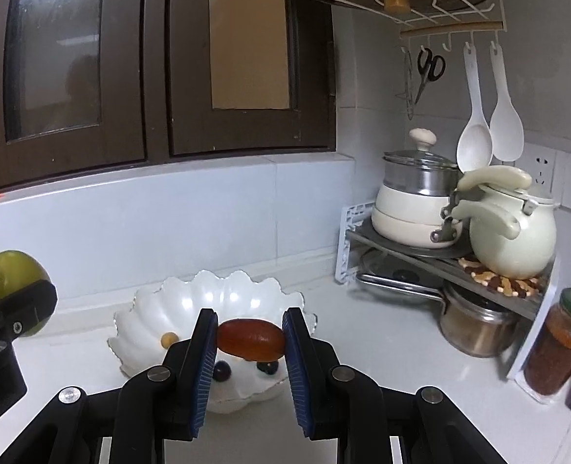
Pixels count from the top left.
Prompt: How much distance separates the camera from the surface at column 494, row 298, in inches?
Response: approx. 13 in

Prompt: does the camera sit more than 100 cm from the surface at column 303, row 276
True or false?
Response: false

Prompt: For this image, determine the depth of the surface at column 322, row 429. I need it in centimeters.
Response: approx. 6 cm

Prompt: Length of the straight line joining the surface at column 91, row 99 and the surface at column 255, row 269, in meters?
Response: approx. 0.44 m

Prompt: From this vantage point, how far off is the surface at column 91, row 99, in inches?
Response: approx. 16 in

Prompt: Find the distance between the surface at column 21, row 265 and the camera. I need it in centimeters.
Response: approx. 11 cm

